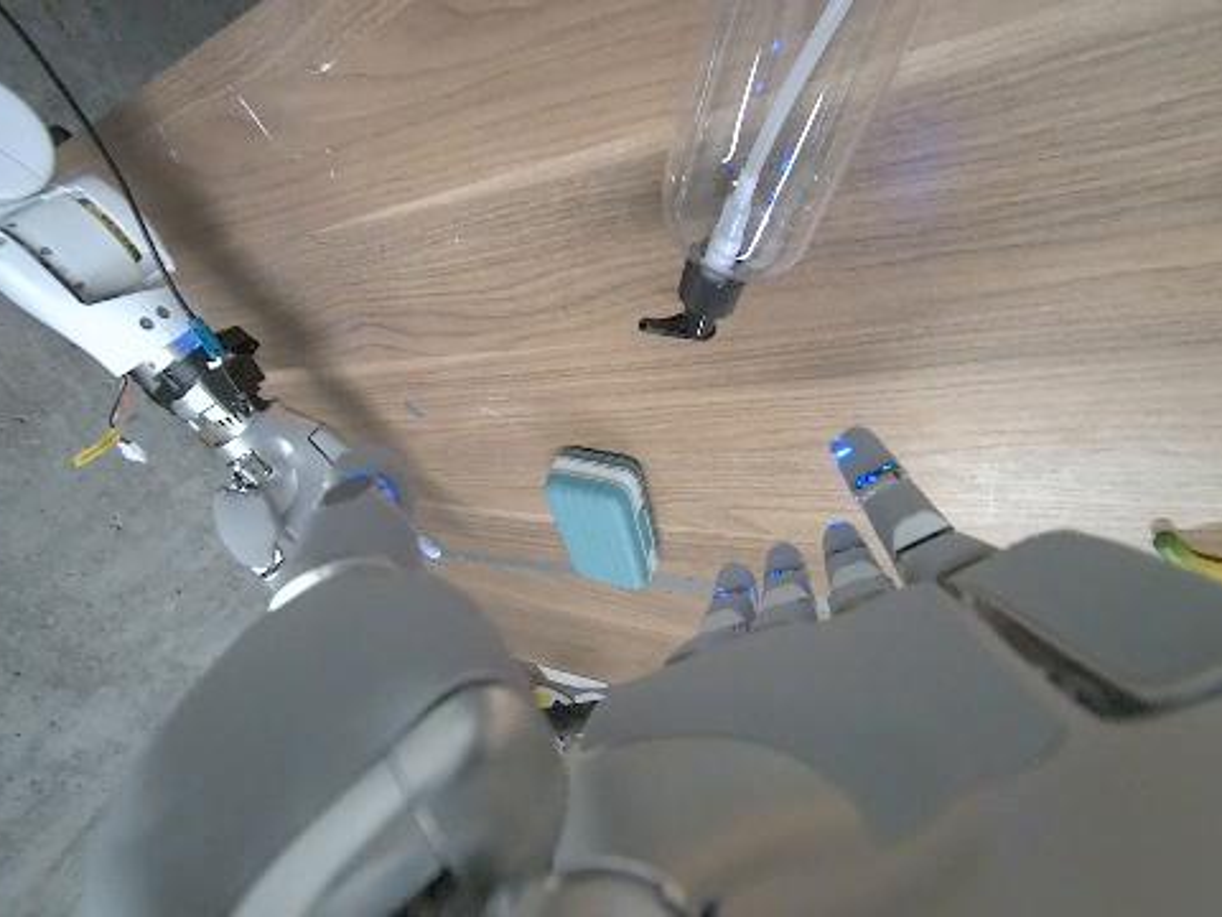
[request] Length of the teal sponge-like block (longest side), in metres? Number only.
[reply] 0.120
